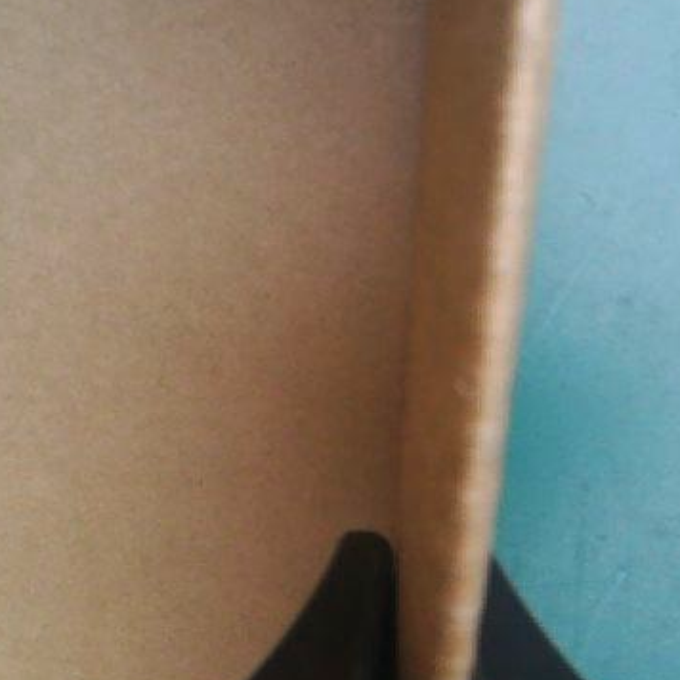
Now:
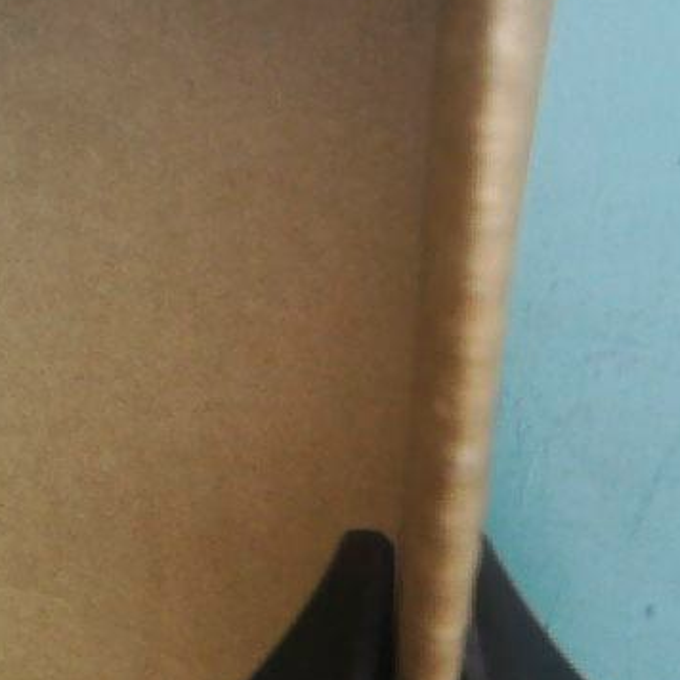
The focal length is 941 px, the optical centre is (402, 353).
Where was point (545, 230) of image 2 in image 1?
[639, 120]
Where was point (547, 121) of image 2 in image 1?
out of view
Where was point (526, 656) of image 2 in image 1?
on the gripper
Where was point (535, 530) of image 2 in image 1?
out of view
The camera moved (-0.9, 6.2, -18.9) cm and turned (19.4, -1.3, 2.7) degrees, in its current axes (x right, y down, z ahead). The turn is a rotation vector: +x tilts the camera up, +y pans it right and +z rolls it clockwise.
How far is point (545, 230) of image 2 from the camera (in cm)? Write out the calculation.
In image 1: (639, 120)
Lens distortion: small
With the camera's turn undone = (639, 120) rotated by (-19.4, 1.3, -2.7) degrees = (652, 432)
Disparity in y = 432 - 230 = 202 px
Pixels from centre = 432 - 353 = 79 px
Depth = (focal length * move down - pixels from centre * move ahead) / disparity = (941 * 6.2 - 79 * (-18.9)) / 202 = (5834.2 - (-1493.1)) / 202 = 7327.3 / 202 = 36.3 cm
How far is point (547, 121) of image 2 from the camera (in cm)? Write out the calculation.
In image 1: out of view, so can't triangulate
Depth ≈ 36.8 cm
